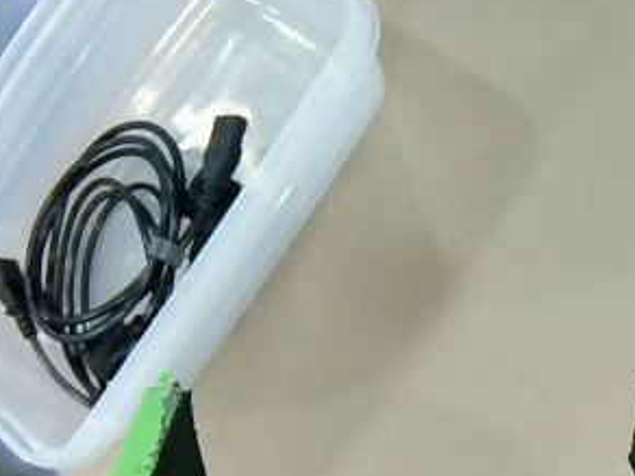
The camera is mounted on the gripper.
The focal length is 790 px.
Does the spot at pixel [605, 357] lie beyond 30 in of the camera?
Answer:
nope
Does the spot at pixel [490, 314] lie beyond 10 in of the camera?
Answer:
yep
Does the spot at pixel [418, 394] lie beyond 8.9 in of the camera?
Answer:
yep
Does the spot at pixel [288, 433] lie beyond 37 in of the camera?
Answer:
nope
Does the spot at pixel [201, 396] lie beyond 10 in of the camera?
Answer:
yep
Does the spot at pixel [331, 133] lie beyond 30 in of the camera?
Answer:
nope
